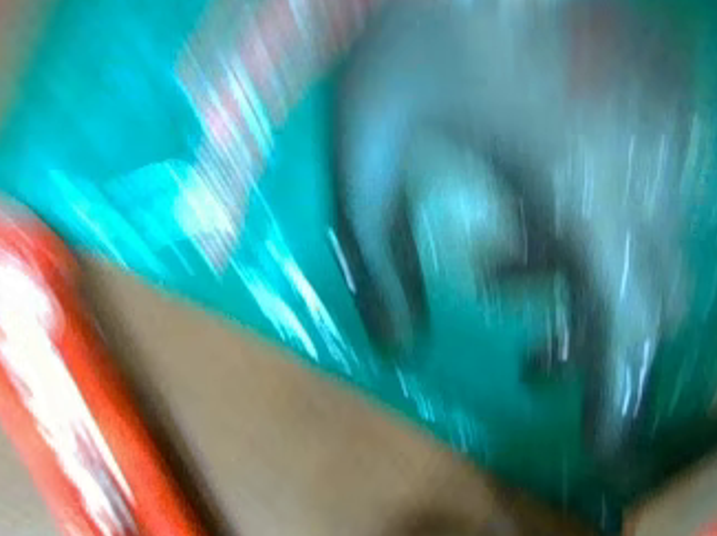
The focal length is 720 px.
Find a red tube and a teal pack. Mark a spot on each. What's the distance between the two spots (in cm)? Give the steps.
Red tube: pixel (98, 464), depth ≈ 16.8 cm
Teal pack: pixel (559, 223), depth ≈ 16.2 cm
Offset in the image plane ≈ 12.0 cm
Depth offset = 16.8 - 16.2 = 0.6 cm
Distance = √(offset in the image plane² + depth offset²) = √(12.0² + 0.6²) = 12.0 cm
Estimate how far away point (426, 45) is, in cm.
16.2
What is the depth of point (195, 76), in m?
0.166
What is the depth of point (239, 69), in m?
0.165
